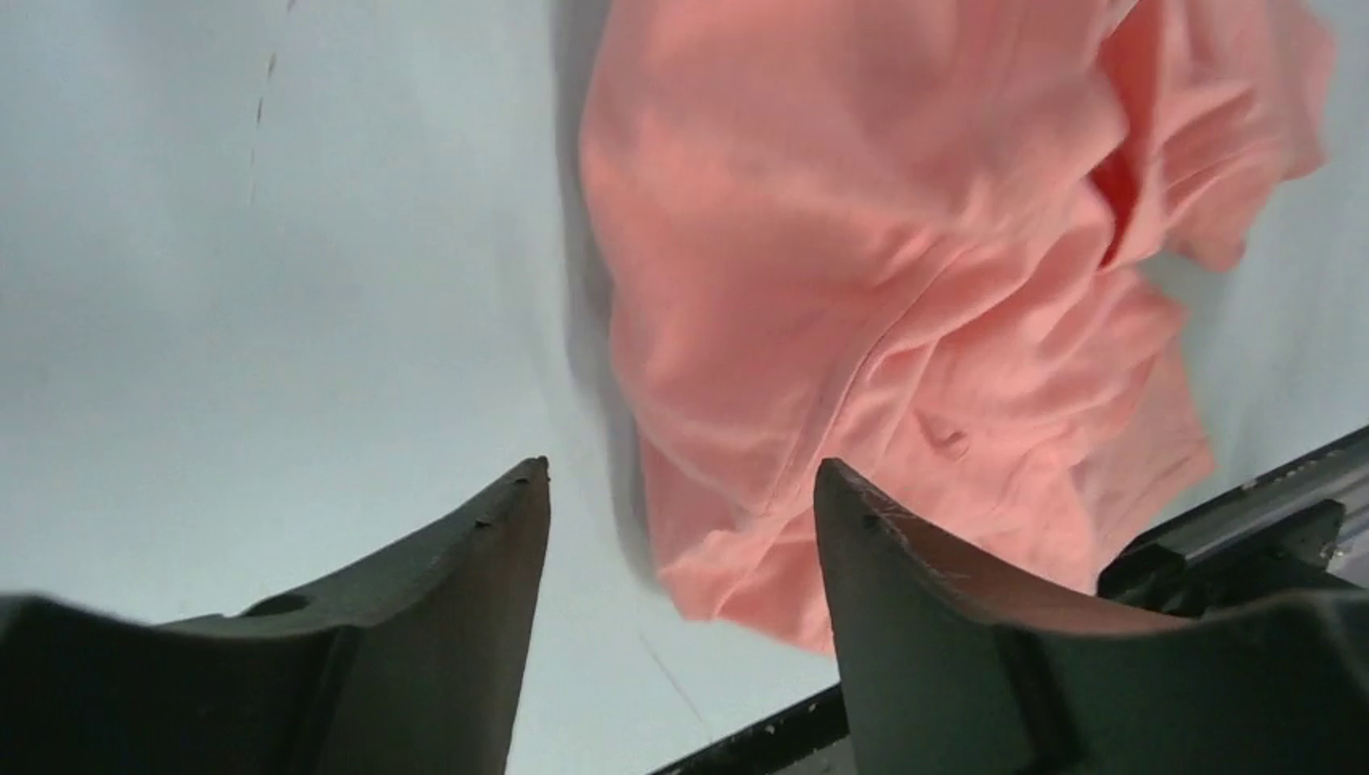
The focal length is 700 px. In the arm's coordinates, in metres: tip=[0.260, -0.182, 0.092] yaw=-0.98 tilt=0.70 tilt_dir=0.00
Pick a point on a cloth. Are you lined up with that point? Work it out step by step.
Cloth: pixel (891, 176)
Spot straight below the gripper: (575, 377)
Error right in the picture ≈ 0.072 m
Error up in the picture ≈ 0.061 m
Picture right, in the arm's axes = (cos(yaw), sin(yaw)) = (cos(-0.98), sin(-0.98)) = (0.557, -0.830)
Picture up, in the arm's axes = (-sin(yaw), cos(yaw)) = (0.830, 0.557)
Move = error right × picture right + error up × picture up = 0.072 × (0.557, -0.830) + 0.061 × (0.830, 0.557) = (0.091, -0.026) m
Target = tip + move = (0.260, -0.182) + (0.091, -0.026) = (0.351, -0.208) m
Length of the move = √(0.091² + (-0.026)²) = 0.095 m
Lined up (within 0.02 m)? 0.095 ≥ 0.02, so no
